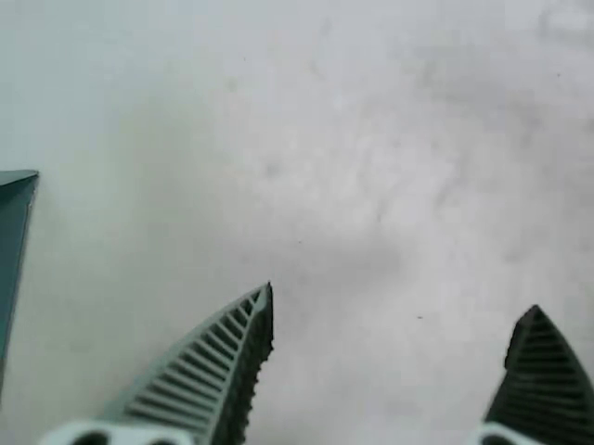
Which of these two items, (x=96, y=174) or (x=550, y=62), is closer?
(x=550, y=62)

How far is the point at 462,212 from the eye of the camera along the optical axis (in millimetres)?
171

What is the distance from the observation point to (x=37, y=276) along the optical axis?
0.652 ft

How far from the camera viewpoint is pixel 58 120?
21.8 cm

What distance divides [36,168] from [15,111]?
0.04 meters

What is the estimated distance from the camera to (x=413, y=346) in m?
0.16

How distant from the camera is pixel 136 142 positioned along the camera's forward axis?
207 mm

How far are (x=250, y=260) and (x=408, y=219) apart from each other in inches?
2.74

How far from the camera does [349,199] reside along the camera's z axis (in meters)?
0.18

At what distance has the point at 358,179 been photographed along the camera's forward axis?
0.18 m

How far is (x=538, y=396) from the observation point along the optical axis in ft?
0.29

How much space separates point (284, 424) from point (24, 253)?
0.482 ft

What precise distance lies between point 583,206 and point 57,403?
0.763 feet

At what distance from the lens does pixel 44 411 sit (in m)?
0.18

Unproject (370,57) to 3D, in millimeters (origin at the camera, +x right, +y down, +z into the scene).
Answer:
(34, -77, 196)

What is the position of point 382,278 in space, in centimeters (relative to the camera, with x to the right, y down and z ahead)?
(3.5, 2.3, 17.0)

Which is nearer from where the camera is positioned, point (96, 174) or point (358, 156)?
point (358, 156)

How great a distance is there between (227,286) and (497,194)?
119 millimetres

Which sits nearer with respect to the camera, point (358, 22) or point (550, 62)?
point (550, 62)

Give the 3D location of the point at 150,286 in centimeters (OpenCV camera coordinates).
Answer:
(-6.5, 2.9, 18.7)
